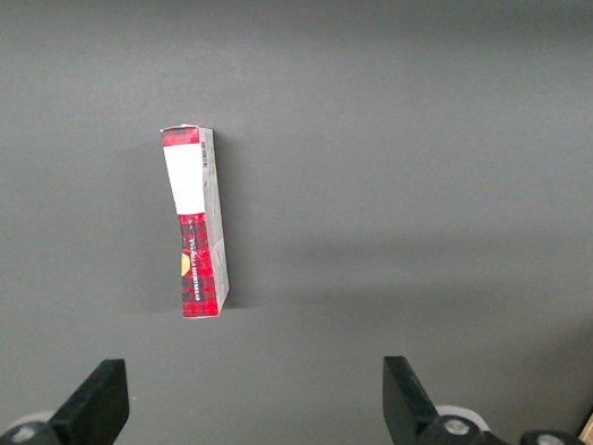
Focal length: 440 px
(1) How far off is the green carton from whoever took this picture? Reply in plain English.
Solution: I can't answer that: there isn't a green carton in the photo.
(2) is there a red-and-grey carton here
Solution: Yes
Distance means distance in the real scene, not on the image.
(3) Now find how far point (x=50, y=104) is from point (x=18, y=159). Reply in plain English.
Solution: About 7.6 cm apart.
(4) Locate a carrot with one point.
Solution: This image doesn't seem to have a carrot in it.
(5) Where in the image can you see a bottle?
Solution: No bottle in view, so I can't say.
